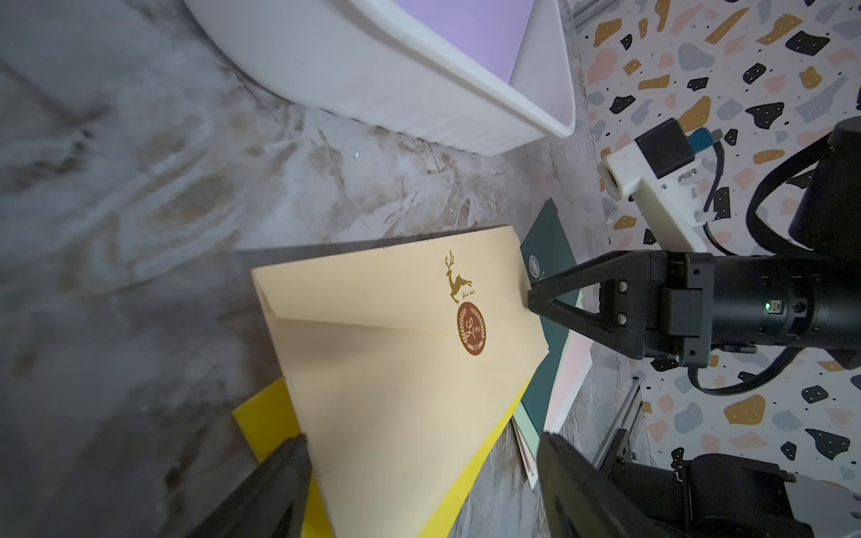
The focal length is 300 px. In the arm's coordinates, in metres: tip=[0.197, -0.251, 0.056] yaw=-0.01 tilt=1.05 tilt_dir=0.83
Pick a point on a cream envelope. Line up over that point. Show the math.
Cream envelope: pixel (396, 367)
Where the gripper would land: (362, 434)
Error right in the picture ~ 0.018 m
Error up in the picture ~ 0.023 m
Picture right, in the arm's axes = (cos(yaw), sin(yaw)) = (cos(-0.01), sin(-0.01)) = (1.000, -0.010)
Picture up, in the arm's axes = (-sin(yaw), cos(yaw)) = (0.010, 1.000)
Move = error right * picture right + error up * picture up = 0.018 * (1.000, -0.010) + 0.023 * (0.010, 1.000) = (0.018, 0.023) m
Target = tip + move = (0.197, -0.251) + (0.018, 0.023) = (0.215, -0.228) m
Length of the move = sqrt(0.018**2 + 0.023**2) = 0.029 m
Already lined up (within 0.02 m)? 0.029 >= 0.02, so no
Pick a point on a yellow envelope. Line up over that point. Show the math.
Yellow envelope: pixel (266, 414)
Where the gripper would land: (362, 434)
Error right in the picture ~ -0.032 m
Error up in the picture ~ 0.011 m
Picture right, in the arm's axes = (cos(yaw), sin(yaw)) = (cos(-0.01), sin(-0.01)) = (1.000, -0.010)
Picture up, in the arm's axes = (-sin(yaw), cos(yaw)) = (0.010, 1.000)
Move = error right * picture right + error up * picture up = -0.032 * (1.000, -0.010) + 0.011 * (0.010, 1.000) = (-0.032, 0.011) m
Target = tip + move = (0.197, -0.251) + (-0.032, 0.011) = (0.165, -0.240) m
Length of the move = sqrt((-0.032)**2 + 0.011**2) = 0.034 m
Already lined up (within 0.02 m)? 0.034 >= 0.02, so no
